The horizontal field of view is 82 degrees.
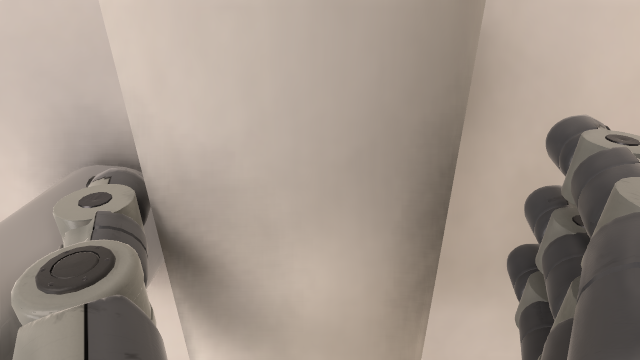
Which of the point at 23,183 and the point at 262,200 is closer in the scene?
the point at 262,200

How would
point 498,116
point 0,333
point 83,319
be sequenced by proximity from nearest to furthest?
point 83,319 < point 0,333 < point 498,116

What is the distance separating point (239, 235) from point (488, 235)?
0.209 m

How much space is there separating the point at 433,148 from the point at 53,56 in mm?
223

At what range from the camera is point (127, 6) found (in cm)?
9.1

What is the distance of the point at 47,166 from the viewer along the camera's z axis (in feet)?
0.807

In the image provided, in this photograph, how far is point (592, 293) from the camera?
0.206 ft

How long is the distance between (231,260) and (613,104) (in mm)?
233

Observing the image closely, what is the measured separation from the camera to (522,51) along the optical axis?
20.3 cm

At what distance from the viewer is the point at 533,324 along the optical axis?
0.130 m

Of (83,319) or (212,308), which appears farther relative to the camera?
(212,308)

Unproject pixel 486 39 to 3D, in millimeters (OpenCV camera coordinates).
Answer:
(91, -77, 201)

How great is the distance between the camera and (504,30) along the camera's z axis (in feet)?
0.651

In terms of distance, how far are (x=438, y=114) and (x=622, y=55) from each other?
0.171 metres

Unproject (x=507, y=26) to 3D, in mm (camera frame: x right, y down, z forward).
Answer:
(101, -83, 198)

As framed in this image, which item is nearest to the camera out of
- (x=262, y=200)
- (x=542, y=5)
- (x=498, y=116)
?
(x=262, y=200)

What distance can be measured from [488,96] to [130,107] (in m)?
0.189

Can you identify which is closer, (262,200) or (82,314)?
(82,314)

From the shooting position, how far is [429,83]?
0.323 ft

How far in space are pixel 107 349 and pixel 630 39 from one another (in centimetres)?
26.8

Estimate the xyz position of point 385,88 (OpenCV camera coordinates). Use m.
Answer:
(0.016, -0.023, 0.092)

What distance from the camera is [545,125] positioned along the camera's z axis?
22.2cm

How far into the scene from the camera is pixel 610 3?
0.191 m
